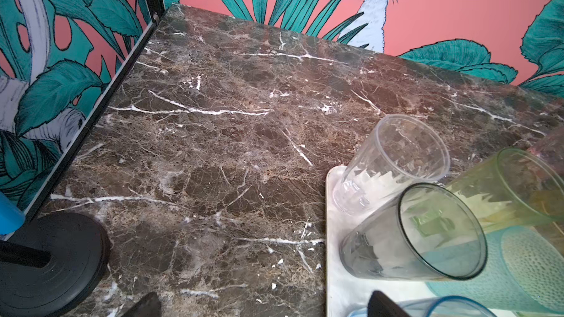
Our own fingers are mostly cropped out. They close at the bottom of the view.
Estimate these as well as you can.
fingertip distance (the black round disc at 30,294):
11.4 inches.
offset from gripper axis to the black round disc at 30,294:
Left by 9.8 inches; down by 4.5 inches.
